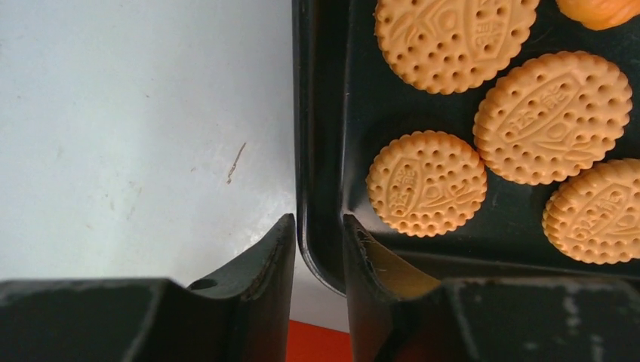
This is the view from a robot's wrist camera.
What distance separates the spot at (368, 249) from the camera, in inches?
Roughly 3.9 inches from the viewpoint.

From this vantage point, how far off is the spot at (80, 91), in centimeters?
Estimated at 14.6 centimeters.

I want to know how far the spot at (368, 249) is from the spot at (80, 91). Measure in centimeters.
Close to 14.6 centimeters.

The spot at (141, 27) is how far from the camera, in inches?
5.0 inches.

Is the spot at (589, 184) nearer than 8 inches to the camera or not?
yes

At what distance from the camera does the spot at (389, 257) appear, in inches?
Looks like 3.6 inches.

